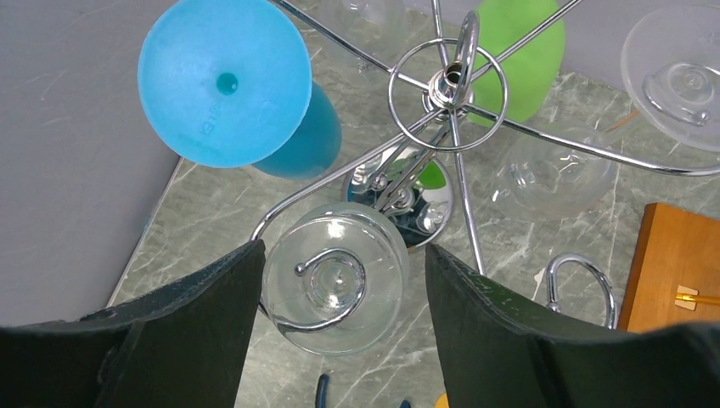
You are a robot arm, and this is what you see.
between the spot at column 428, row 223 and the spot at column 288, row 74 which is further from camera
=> The spot at column 428, row 223.
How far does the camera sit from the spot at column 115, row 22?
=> 13.9 inches.
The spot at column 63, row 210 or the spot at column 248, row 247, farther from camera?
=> The spot at column 63, row 210.
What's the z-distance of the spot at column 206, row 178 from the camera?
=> 19.7 inches.
